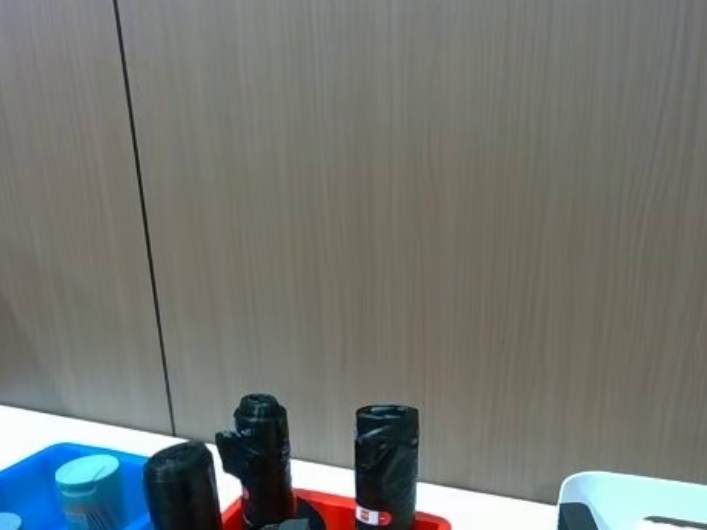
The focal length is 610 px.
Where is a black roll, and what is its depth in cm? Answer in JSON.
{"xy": [385, 427], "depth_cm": 42.0}
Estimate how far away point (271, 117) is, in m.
0.59
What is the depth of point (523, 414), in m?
0.60
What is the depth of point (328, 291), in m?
0.62
